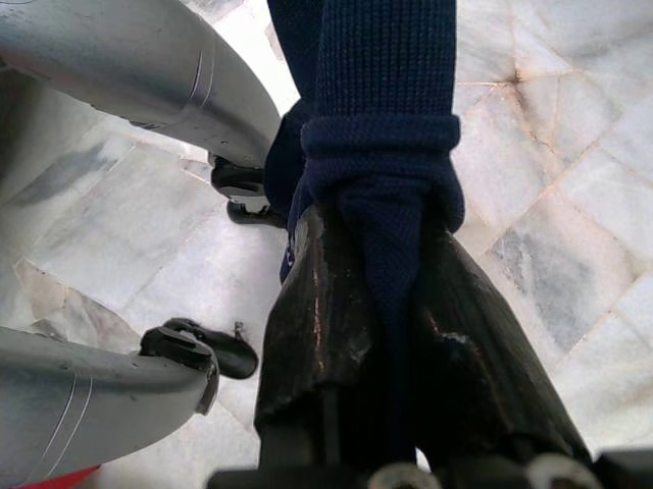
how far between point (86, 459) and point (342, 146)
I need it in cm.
33.0 centimeters.
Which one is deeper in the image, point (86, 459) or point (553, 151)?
Point (553, 151).
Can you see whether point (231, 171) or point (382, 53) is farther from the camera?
Point (231, 171).
